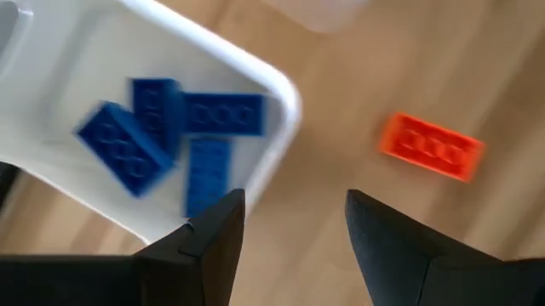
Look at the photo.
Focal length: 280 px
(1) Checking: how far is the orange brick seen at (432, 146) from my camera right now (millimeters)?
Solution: I'd estimate 205 millimeters.
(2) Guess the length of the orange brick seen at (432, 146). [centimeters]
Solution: I make the orange brick seen at (432, 146) about 8.4 centimeters.
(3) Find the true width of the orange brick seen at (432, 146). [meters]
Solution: Maybe 0.033 meters.
